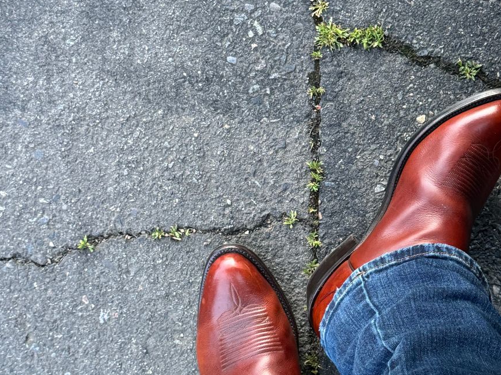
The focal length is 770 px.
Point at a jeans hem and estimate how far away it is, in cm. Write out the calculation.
Position in the image: (400, 259)
Edge pixels: (331, 298), (467, 254)
Size in pixels = √((467 - 331)² + (298 - 254)²) = 143 px
Physical size ≈ 12.7 cm
Distance from the camera = focal length × physical size / size in pixels = 770 × 12.7 / 143 = 68.4 cm
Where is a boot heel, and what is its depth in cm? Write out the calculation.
Position in the image: (328, 269)
Edge pixels: (306, 303), (353, 235)
Size in pixels = √((353 - 306)² + (303 - 235)²) = 83 px
Physical size ≈ 7.7 cm
Distance from the camera = focal length × physical size / size in pixels = 770 × 7.7 / 83 = 71.4 cm
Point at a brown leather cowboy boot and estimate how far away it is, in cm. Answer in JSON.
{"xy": [432, 188], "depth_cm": 69.7}
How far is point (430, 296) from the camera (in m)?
0.647
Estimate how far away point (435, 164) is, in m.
0.700
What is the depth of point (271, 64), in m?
0.739
